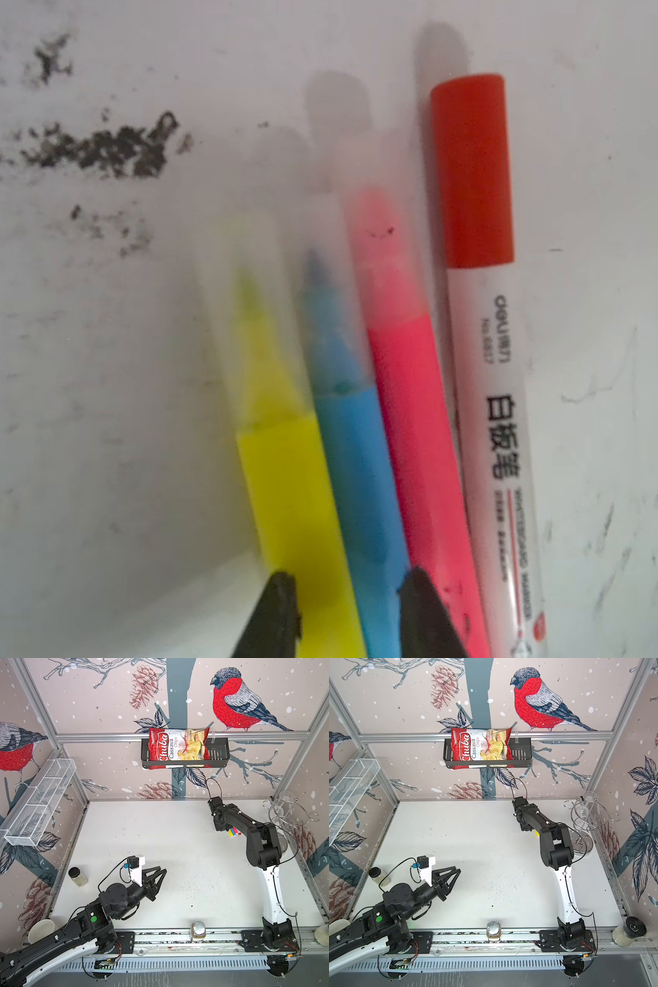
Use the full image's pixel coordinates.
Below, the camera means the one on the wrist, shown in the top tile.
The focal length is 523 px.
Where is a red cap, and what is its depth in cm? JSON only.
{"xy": [474, 170], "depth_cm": 11.2}
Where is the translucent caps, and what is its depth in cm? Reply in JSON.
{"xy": [244, 307], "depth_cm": 10.0}
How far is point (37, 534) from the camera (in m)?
0.088
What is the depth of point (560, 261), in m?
0.146
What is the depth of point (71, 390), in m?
0.090
